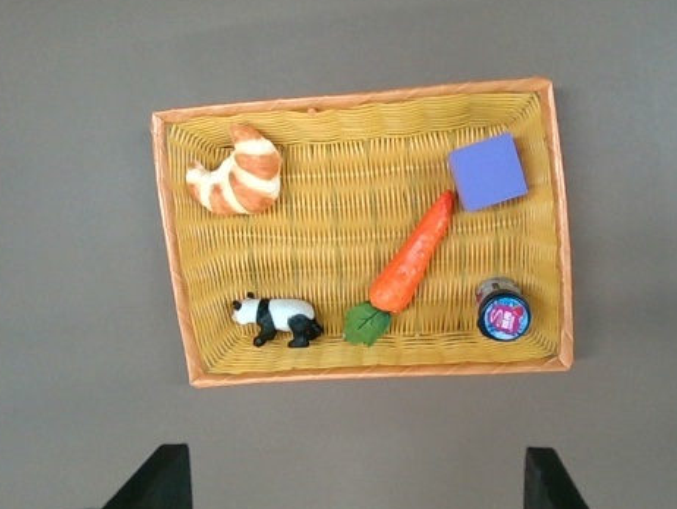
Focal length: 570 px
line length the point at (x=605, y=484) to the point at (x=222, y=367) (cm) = 45.0
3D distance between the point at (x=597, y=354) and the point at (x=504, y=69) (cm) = 32.3
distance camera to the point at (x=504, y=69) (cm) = 58.5
